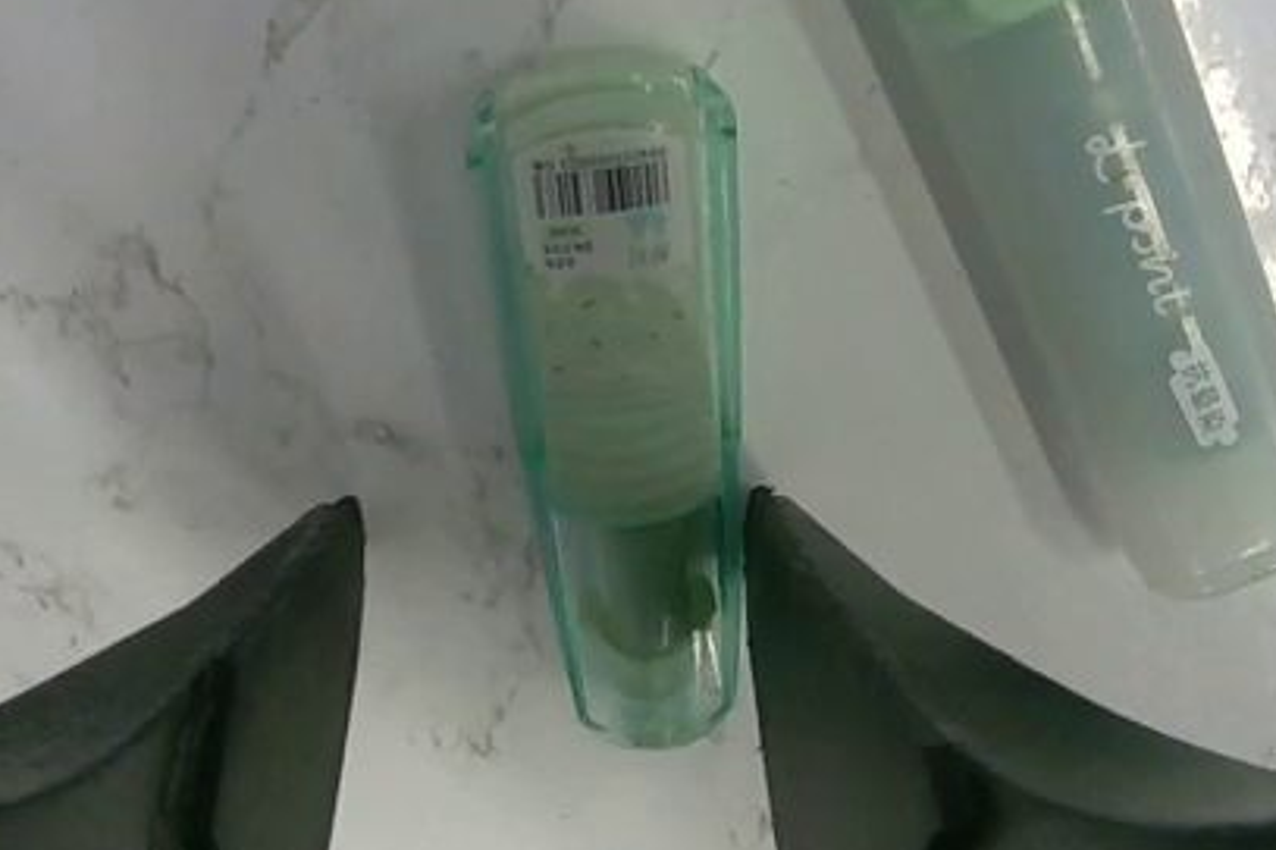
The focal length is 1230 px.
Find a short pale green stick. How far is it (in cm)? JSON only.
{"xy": [609, 406], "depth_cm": 12.9}
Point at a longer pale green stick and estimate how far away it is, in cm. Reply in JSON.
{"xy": [1048, 89], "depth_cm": 11.4}
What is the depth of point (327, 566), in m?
0.134
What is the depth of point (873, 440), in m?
0.146
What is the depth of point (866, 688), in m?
0.094
